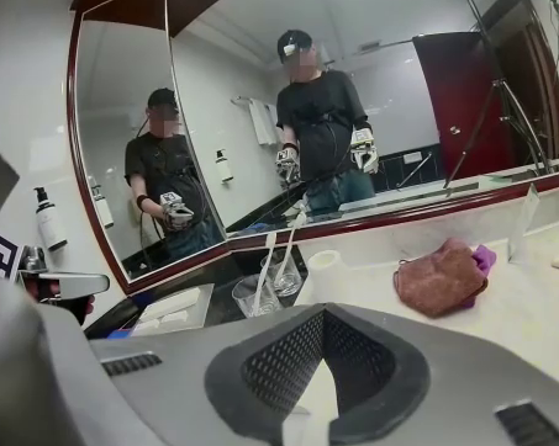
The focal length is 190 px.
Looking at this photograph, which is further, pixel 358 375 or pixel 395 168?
pixel 395 168

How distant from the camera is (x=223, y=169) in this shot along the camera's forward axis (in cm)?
96.5

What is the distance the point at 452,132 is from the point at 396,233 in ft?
4.843

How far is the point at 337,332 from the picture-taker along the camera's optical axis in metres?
0.084

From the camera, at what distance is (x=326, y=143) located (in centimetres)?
88.8

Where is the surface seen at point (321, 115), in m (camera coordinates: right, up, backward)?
(0.193, 0.550, -0.836)

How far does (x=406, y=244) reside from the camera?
0.348 metres

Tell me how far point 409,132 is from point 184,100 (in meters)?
2.345

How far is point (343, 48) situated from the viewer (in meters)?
1.362

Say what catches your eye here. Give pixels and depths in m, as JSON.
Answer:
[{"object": "cups", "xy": [262, 291], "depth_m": 0.361}]

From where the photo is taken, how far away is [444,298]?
204 millimetres

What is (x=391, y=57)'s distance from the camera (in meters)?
1.468

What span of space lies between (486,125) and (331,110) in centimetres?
140.8

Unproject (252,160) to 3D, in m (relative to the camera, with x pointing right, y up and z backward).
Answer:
(-0.196, 0.423, -1.259)

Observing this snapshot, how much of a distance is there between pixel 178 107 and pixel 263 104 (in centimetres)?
108.8

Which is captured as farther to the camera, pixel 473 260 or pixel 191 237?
pixel 191 237

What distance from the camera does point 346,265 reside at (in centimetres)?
43.8
